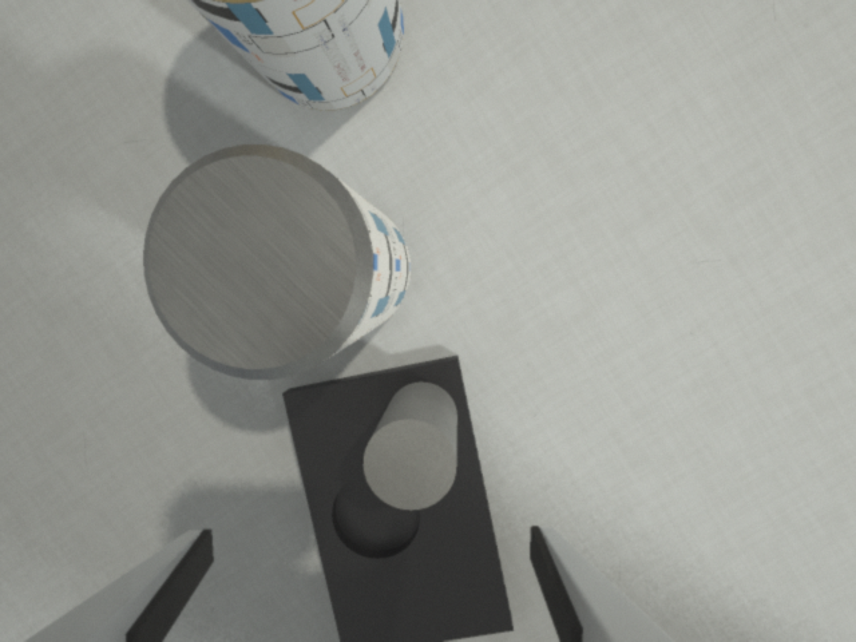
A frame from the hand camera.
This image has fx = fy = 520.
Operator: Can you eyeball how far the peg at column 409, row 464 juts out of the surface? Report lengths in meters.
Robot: 0.065 metres
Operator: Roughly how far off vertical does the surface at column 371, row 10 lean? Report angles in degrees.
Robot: 0°
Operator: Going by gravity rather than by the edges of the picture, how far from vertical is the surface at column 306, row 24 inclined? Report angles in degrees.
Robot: 0°
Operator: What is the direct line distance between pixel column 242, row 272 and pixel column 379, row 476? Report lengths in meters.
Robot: 0.092 metres
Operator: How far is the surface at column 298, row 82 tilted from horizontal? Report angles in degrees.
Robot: 90°
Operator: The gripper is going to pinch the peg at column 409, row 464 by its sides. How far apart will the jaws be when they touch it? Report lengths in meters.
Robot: 0.034 metres
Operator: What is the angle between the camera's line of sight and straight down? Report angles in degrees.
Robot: 6°
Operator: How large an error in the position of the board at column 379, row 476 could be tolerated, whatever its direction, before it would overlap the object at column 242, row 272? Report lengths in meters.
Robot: 0.021 metres
